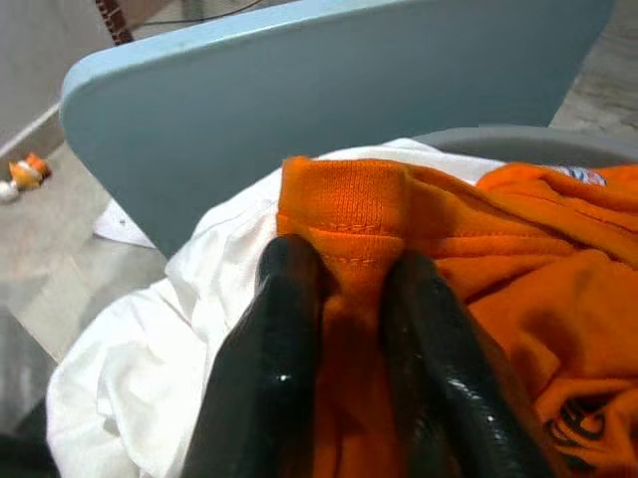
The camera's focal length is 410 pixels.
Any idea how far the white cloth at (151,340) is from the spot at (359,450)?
Estimated: 12.9 cm.
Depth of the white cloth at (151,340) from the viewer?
Close to 18.8 cm.
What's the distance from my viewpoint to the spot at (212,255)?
Approximately 18.0 cm.
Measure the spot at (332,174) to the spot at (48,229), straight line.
Around 114.7 cm, point to point.
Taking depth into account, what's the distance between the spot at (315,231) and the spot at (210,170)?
About 23.1 cm apart.
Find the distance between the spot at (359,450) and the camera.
9.4 cm, roughly.
